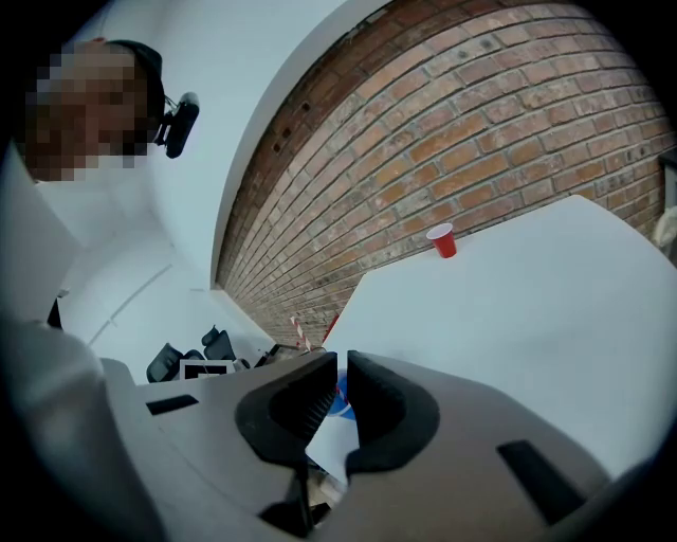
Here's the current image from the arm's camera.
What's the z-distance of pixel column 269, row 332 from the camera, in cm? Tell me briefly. The z-distance from the camera to pixel column 269, row 332 is 228.3 cm.
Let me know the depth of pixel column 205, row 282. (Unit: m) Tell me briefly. From the lens, pixel column 205, row 282 is about 1.871 m away.
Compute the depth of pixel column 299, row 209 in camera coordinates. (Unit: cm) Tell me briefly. From the lens, pixel column 299, row 209 is about 66.8 cm away.
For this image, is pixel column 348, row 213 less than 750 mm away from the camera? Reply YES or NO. YES
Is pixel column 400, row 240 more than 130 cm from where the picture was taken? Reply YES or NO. NO
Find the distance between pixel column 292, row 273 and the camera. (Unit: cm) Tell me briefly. Seen from the camera, pixel column 292, row 273 lies at a depth of 99.4 cm.
